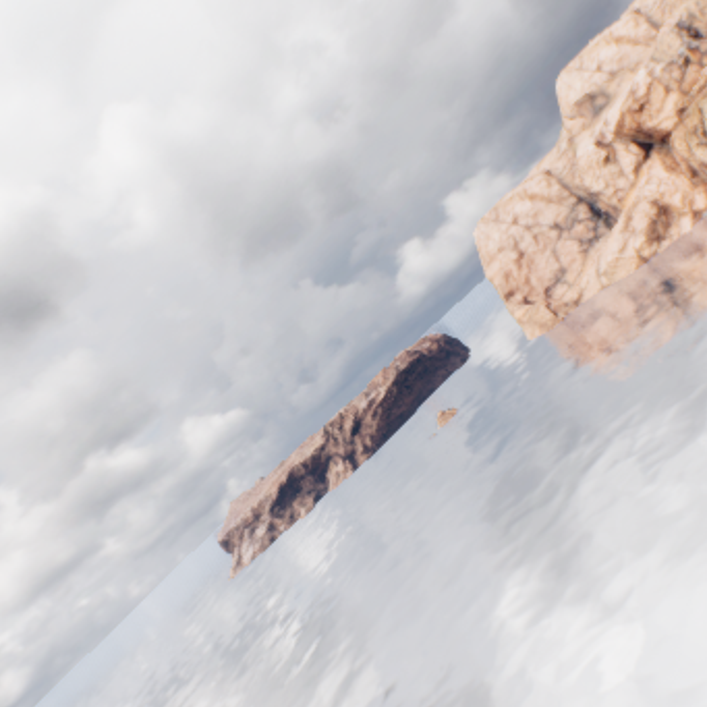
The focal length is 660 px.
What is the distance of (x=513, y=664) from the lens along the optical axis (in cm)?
5002

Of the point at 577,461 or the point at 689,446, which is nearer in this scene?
the point at 689,446

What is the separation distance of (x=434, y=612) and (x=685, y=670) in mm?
34098

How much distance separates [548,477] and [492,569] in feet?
46.9

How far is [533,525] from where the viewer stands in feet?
223

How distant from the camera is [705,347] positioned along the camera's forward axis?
72.9 metres

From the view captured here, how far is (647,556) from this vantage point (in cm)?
4881

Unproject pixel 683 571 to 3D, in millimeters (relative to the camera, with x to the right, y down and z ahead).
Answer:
(21844, 14566, 44524)

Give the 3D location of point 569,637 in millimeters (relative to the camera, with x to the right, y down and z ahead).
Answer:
(15460, 20537, 47663)

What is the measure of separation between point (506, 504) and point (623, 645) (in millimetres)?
35648

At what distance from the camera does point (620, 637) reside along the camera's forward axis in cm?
4347

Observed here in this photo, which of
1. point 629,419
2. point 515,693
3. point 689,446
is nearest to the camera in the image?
point 515,693

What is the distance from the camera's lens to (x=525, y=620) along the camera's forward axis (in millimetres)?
53897

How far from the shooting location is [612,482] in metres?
62.9

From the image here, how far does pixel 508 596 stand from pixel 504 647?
23.3 ft

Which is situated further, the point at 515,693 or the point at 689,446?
the point at 689,446

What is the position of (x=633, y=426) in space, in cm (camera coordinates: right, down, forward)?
(2892, 769, 6988)

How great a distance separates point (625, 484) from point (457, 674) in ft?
74.3

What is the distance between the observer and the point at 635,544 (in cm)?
5136

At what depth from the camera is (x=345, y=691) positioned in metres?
68.6

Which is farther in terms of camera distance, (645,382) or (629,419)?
(645,382)

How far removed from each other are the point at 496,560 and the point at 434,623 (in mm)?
8893

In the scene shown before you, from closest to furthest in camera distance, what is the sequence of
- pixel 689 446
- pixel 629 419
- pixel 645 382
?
pixel 689 446 → pixel 629 419 → pixel 645 382
